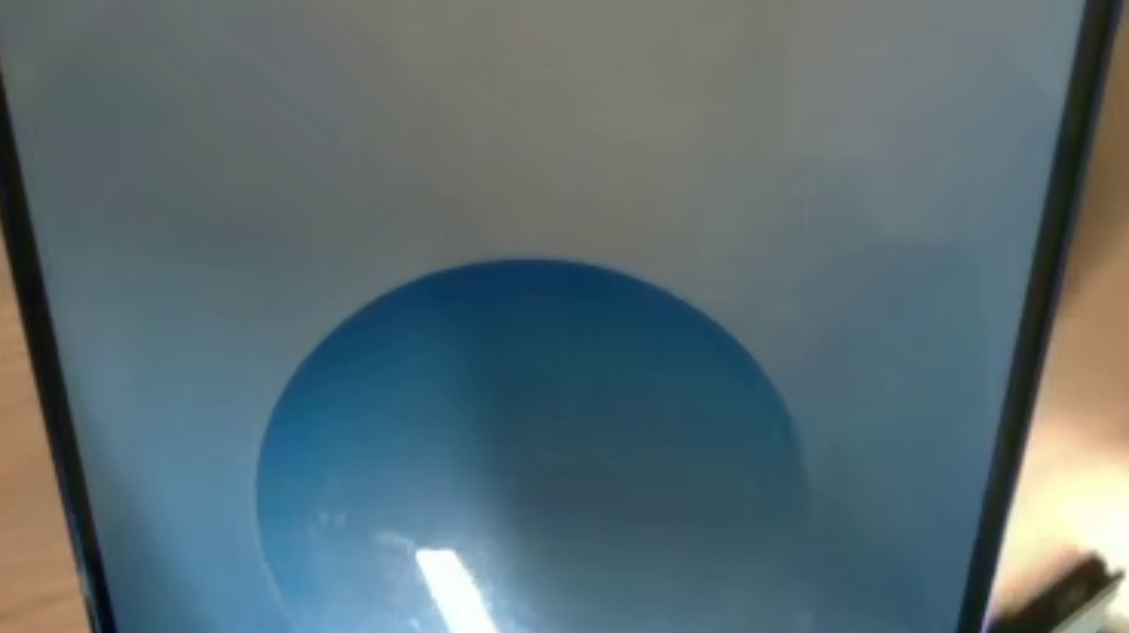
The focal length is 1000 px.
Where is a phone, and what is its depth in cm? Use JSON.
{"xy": [536, 145], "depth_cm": 7.0}
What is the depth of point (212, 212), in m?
0.072
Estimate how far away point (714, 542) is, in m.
0.081
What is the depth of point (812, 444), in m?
0.077
